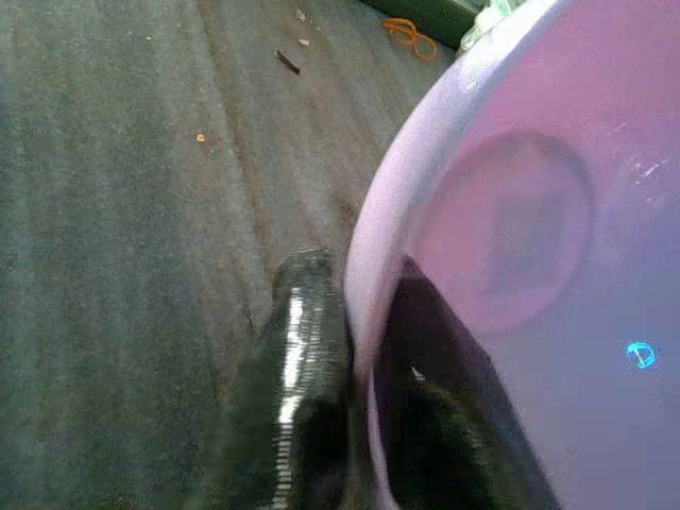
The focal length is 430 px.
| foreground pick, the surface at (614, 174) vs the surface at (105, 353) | The surface at (105, 353) |
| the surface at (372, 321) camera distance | 6.7 cm |
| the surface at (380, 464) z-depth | 6.9 cm |
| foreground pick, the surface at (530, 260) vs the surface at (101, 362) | The surface at (101, 362) |
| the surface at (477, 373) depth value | 6.3 cm |
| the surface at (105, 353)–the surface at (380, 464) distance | 5.3 cm |
